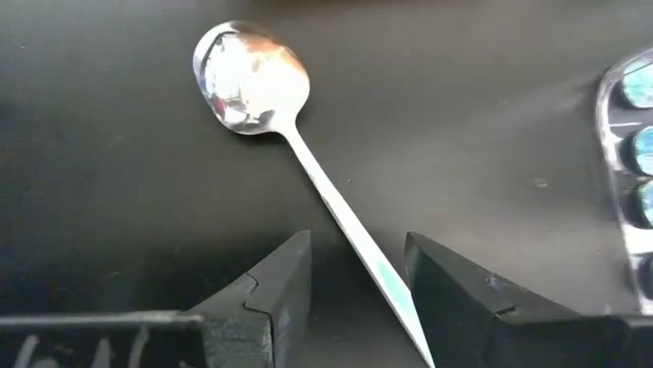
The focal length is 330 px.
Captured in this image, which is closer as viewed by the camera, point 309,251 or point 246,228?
point 309,251

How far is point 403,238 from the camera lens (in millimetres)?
128

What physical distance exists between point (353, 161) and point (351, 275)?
0.143 ft

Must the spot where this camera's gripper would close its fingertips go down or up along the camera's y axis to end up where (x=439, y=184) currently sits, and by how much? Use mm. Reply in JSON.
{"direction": "up", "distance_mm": 20}

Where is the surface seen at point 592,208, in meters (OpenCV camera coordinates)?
(0.110, 0.009, 0.137)

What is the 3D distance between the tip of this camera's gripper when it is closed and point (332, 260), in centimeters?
1.9

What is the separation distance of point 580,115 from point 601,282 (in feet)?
0.232

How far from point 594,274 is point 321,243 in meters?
0.114

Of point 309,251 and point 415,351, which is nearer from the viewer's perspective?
point 309,251

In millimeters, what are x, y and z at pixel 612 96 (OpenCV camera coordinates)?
(123, -39, 142)

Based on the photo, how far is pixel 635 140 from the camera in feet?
0.457

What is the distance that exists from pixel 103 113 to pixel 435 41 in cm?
13.2

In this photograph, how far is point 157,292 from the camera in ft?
0.381

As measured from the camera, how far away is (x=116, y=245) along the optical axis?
4.55 inches

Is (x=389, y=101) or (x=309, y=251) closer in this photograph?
(x=309, y=251)

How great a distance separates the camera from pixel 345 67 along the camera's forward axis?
0.132m

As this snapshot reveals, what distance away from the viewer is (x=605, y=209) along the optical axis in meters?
0.137

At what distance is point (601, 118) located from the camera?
0.140 metres

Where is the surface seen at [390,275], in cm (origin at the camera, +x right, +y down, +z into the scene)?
(2.2, 3.2, 12.0)

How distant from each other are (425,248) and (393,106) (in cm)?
6.5

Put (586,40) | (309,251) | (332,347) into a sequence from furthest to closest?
(586,40) > (332,347) > (309,251)

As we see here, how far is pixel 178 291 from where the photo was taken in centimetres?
11.7

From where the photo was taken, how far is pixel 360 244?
12.1 cm

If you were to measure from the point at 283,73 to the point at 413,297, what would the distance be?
0.289ft

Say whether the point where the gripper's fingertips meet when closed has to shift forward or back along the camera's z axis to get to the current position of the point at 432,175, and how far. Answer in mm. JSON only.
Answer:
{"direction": "forward", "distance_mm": 22}

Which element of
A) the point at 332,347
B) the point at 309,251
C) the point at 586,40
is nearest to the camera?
the point at 309,251

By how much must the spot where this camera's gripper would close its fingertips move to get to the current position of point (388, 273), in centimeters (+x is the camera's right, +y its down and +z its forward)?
(1.1, 1.2, 1.1)
